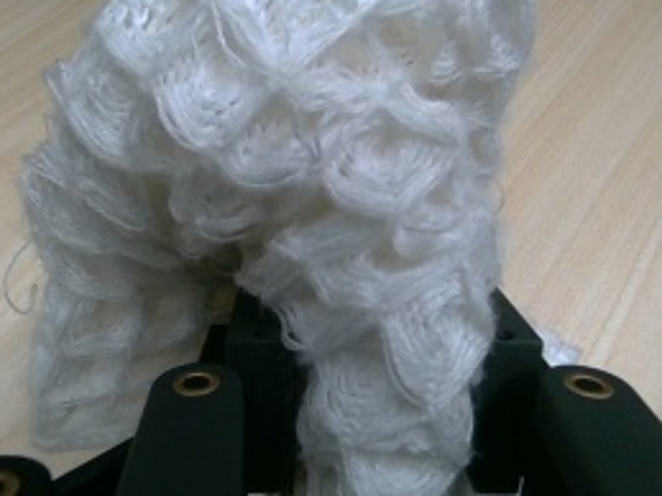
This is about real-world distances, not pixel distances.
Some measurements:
A straight line from the point at <52, 167> to the point at <599, 430> would be 7.8 centimetres long.
For the point at <95, 415> versus the point at <658, 8>, the deeper object is the point at <658, 8>.
The camera sees the point at <52, 167> at a depth of 7.7 centimetres.
When the point at <494, 313> and the point at <599, 430> are compared by distance to the camera, the closer is the point at <599, 430>.
